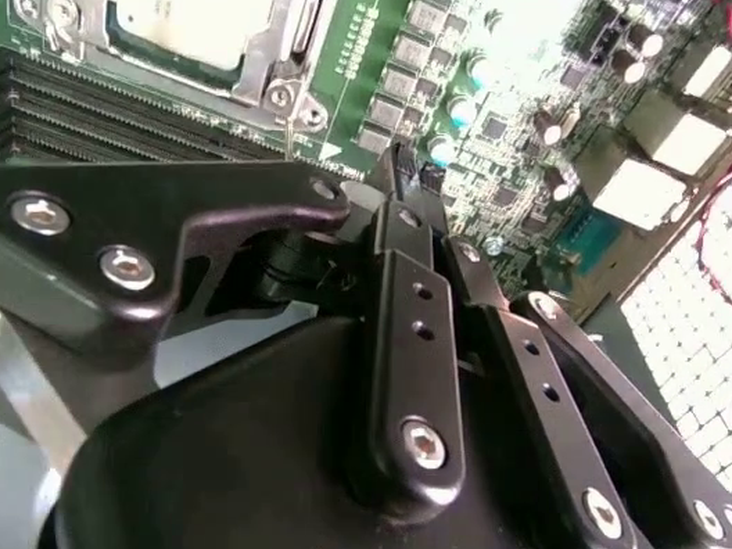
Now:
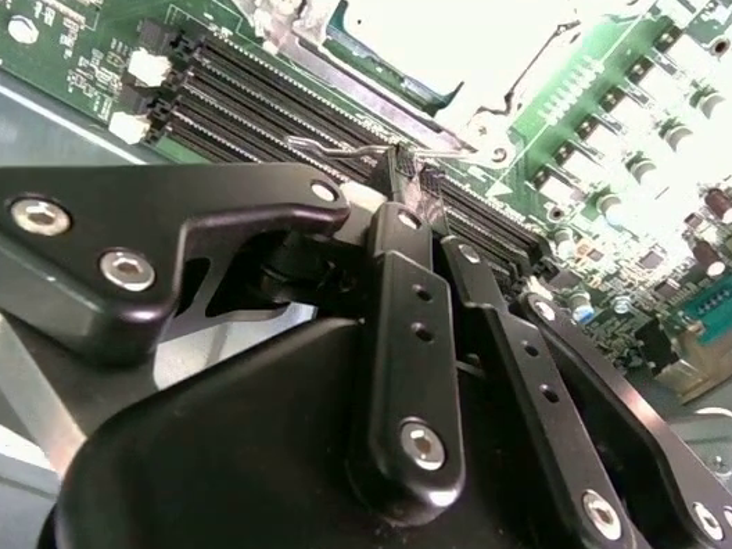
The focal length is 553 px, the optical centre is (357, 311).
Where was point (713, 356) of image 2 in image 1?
[591, 285]
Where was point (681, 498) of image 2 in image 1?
on the gripper
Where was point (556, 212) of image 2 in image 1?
hidden
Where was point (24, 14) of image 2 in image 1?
out of view
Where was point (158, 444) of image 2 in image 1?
on the gripper
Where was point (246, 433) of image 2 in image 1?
on the gripper
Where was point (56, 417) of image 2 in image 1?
on the gripper
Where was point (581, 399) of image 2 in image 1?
on the gripper
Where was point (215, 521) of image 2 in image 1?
on the gripper
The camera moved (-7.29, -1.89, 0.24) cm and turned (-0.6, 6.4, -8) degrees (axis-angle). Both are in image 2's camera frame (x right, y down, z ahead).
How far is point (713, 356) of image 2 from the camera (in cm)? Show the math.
In image 1: (591, 285)
Lens distortion: small
With the camera's turn undone = (591, 285) rotated by (0.6, -6.4, 8) degrees = (523, 308)
Parallax in x = 523 - 713 = -190 px
Pixels from centre = 523 - 357 = 166 px
Depth = (focal length * move right - pixels from centre * move ahead) / parallax = (553 * (-7.29) - 166 * 0.24) / (-190) = (-4031.37 - 39.84) / (-190) = -4071.21 / (-190) = 21.4 cm
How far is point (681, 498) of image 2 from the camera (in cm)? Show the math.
In image 1: it moves with the camera, so can't triangulate
Estimated depth ≈ 9.3 cm
